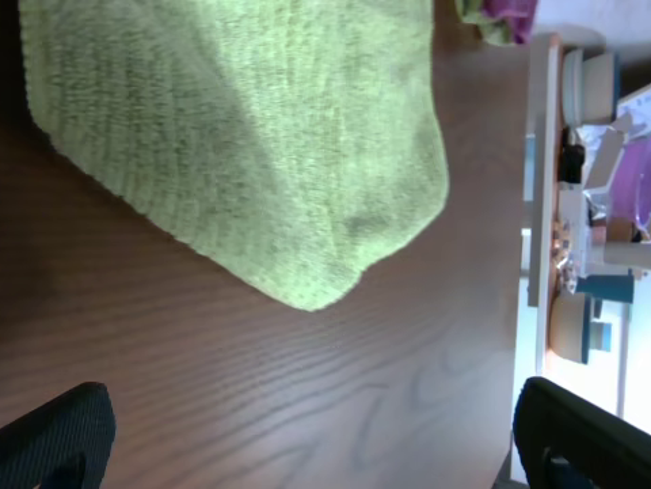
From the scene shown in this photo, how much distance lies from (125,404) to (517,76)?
27.40 inches

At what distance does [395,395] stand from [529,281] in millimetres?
809

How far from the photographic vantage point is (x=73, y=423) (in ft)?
0.261

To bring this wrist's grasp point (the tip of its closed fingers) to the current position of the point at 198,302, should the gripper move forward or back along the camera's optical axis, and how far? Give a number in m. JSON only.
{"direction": "forward", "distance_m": 0.069}

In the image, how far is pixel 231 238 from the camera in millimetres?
163

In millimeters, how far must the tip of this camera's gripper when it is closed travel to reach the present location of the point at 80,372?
75

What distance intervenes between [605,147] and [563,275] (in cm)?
32.1

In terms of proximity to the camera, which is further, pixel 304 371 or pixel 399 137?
pixel 399 137

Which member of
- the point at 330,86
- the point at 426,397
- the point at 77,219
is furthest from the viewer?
the point at 426,397

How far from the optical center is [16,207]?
110mm

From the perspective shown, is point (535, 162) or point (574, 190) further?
point (574, 190)

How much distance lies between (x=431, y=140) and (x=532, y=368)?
88.7 cm

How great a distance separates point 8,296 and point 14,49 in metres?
0.063

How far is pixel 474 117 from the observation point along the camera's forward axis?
0.475 metres

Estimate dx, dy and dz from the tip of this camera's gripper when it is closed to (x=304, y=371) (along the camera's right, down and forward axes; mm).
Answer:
(-6, 32, 132)

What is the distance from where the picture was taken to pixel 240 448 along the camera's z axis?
0.189 metres

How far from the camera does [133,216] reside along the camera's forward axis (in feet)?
0.456

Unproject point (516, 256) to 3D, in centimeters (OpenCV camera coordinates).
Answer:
(31.6, 1.9, 74.5)

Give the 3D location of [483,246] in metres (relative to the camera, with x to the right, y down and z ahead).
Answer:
(0.191, 0.003, 0.544)

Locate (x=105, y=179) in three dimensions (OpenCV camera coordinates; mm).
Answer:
(-63, -18, 122)

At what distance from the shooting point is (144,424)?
0.480 ft

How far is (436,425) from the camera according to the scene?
0.427 meters

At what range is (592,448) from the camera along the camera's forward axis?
68 mm

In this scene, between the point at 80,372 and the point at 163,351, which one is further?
the point at 163,351

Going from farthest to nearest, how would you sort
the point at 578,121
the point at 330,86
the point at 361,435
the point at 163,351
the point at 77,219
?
the point at 578,121, the point at 361,435, the point at 330,86, the point at 163,351, the point at 77,219

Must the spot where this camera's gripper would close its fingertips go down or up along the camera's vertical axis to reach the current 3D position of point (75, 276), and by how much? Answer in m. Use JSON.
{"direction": "up", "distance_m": 0.025}

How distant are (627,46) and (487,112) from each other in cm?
82.2
